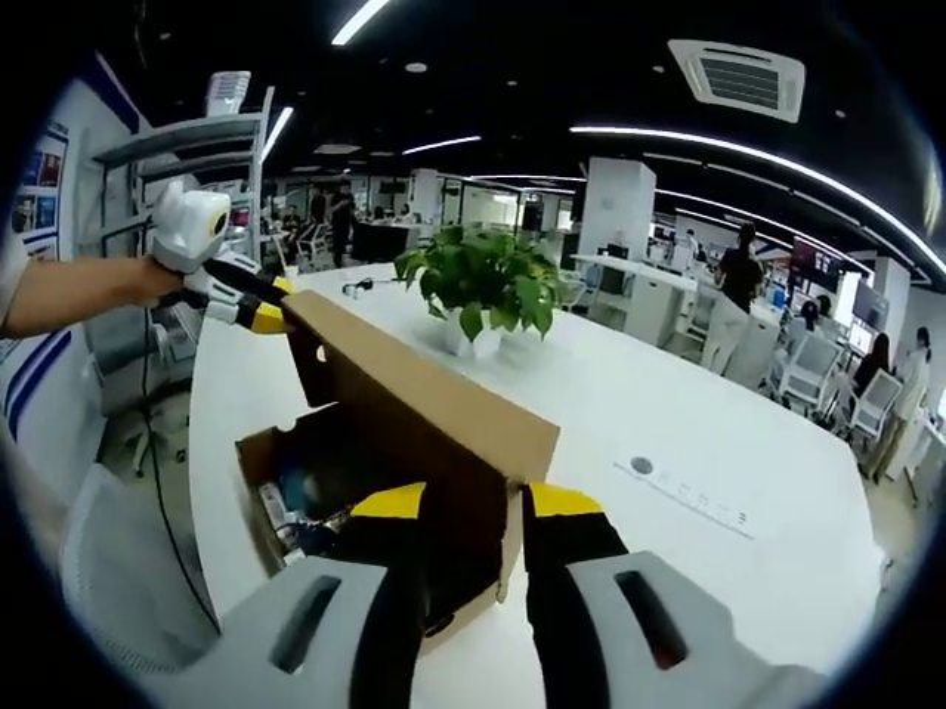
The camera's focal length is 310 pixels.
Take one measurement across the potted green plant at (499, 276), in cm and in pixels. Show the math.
Physical size ≈ 26.4 cm
Endpoints: (440, 318), (538, 249)
Size in pixels = √((538 - 440)² + (318 - 249)²) = 120 px
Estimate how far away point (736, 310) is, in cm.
180.2
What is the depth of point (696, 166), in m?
3.40
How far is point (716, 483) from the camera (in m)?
0.37
